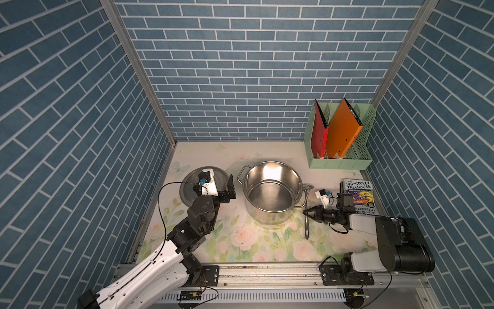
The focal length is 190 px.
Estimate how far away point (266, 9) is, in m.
0.730
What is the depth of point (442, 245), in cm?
68.0
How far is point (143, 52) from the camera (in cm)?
84.8
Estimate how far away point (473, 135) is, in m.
0.580
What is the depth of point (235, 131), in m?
1.209
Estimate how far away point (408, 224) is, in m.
0.482
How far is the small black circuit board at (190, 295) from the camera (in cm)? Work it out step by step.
Real size ≈ 8.1 cm
Edges: (180, 295), (201, 295)
Size in the image = 201 - 180 = 21 px
Depth = focal length · real size / size in the image = 190 · 8.1 / 21 = 73.3 cm
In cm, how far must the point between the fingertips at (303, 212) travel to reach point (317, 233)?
10.8
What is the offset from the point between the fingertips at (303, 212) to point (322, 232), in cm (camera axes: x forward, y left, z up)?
-2.8, -8.1, -8.7
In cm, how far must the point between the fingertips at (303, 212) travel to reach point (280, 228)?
13.0
